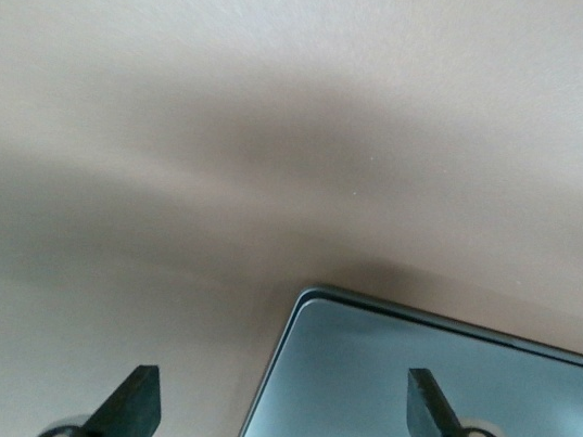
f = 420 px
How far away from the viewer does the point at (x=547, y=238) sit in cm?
21.1

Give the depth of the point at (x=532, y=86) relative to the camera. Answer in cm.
18.1

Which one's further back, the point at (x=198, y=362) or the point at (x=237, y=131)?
point at (x=198, y=362)

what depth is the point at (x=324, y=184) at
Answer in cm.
19.6

